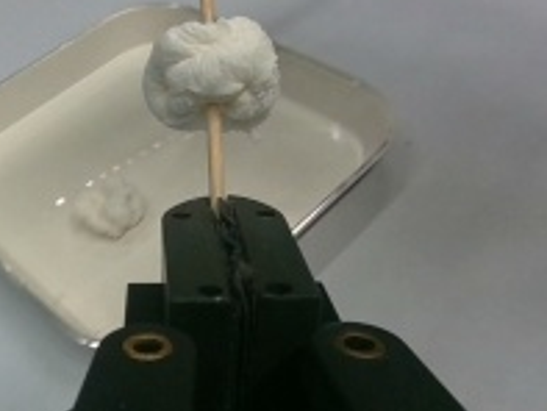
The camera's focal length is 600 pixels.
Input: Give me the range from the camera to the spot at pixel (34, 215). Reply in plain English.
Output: Estimated at 22.4 cm.
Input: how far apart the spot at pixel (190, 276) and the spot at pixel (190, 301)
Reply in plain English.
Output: The distance is about 0.7 cm.
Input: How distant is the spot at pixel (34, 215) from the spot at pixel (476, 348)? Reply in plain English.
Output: 16.2 cm
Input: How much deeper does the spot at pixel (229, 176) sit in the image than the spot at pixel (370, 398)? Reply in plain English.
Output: The spot at pixel (229, 176) sits 17.4 cm further back.
